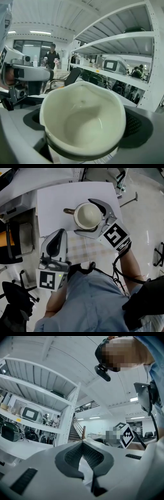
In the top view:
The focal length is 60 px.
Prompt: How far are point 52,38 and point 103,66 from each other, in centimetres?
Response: 486.1 centimetres

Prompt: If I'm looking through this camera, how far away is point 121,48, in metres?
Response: 0.669 metres

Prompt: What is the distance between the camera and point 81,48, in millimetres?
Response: 1141 millimetres

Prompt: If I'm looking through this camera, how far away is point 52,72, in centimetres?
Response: 11.5 centimetres

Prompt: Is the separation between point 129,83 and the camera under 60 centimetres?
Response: Yep

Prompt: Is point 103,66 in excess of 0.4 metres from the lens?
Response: Yep

